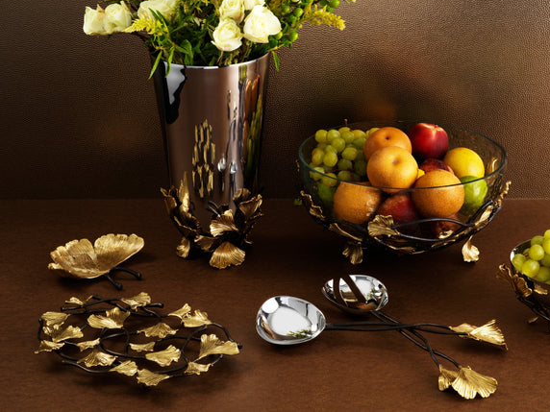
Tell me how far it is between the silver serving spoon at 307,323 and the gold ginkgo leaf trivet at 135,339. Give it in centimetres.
about 21.5 centimetres
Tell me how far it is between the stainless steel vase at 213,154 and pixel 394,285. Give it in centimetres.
about 30.9 centimetres
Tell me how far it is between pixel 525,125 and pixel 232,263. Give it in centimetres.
about 52.5 centimetres
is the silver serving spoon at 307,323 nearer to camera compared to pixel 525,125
yep
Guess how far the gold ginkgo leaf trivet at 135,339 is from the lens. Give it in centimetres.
about 127.0 centimetres
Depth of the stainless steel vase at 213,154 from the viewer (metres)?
about 1.417 metres
